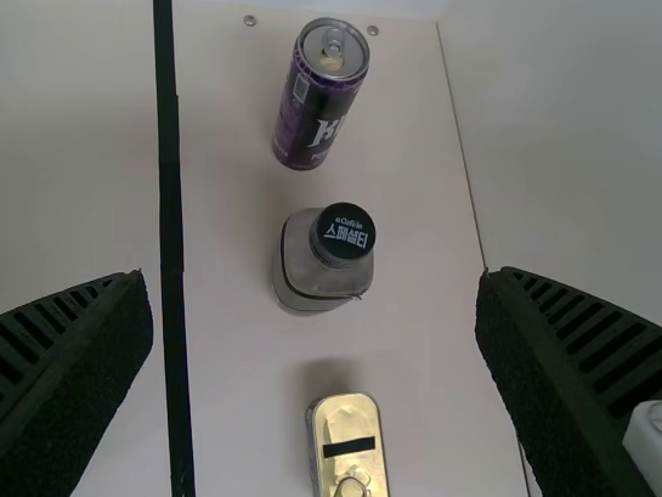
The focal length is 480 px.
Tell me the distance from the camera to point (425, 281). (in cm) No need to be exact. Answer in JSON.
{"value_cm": 48}
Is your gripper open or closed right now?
It's open.
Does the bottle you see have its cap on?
Yes, a dark cap with pale writing is on the bottle.
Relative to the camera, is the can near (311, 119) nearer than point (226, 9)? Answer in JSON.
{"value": true}
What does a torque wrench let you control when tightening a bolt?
How much turning force is applied.
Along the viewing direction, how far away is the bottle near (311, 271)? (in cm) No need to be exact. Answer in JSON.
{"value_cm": 32}
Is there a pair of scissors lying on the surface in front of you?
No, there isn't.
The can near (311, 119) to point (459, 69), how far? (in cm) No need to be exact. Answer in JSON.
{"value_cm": 24}
